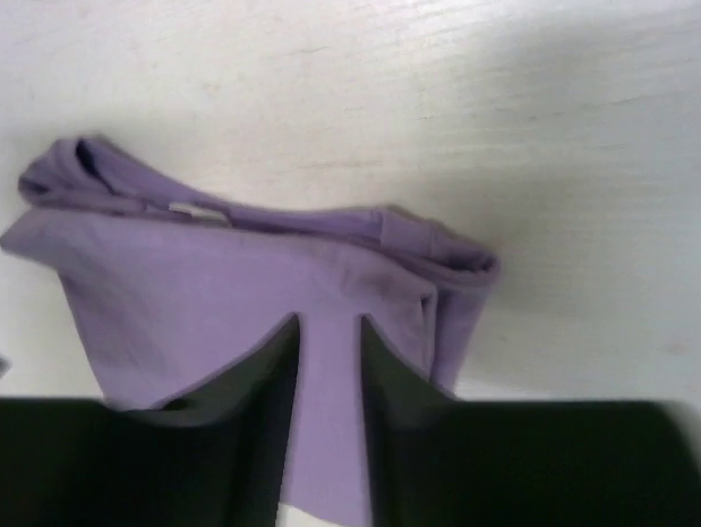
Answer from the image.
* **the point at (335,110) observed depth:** 7.1 in.
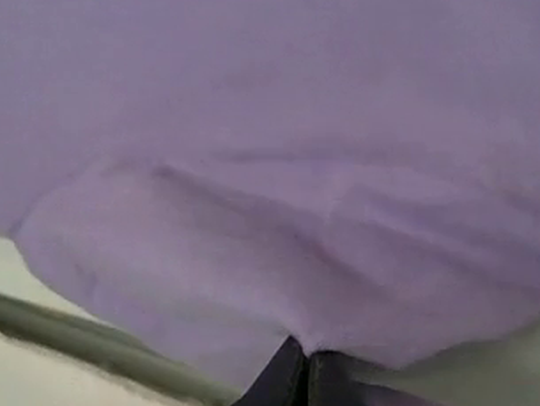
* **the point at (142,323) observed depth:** 10.3 in.
